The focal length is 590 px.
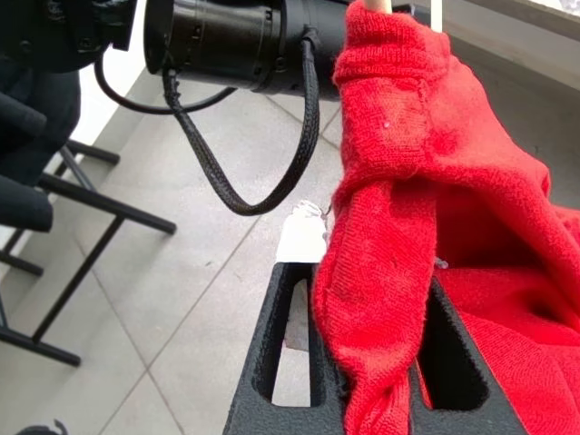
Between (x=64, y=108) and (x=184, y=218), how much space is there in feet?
2.253

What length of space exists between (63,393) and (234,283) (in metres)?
0.585

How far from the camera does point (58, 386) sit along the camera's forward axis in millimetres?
1440

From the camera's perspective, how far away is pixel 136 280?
1.406m

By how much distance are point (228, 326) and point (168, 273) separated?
252mm

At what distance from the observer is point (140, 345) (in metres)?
1.310

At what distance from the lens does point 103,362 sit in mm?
1368

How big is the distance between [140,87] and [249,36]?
1.394 m

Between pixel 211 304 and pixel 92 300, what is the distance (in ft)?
1.444

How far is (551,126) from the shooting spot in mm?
839

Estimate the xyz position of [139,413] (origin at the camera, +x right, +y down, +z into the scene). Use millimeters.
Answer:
(-322, 419, 1225)

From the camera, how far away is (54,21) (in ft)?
0.950

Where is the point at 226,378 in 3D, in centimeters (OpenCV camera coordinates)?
(-12.3, 31.2, 111.5)

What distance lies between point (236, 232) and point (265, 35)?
36.96 inches

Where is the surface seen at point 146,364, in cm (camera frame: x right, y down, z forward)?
(-31.6, 32.5, 127.3)

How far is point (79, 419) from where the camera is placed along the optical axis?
1344 mm

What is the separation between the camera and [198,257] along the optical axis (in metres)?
1.289

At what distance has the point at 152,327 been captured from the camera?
1.304 m
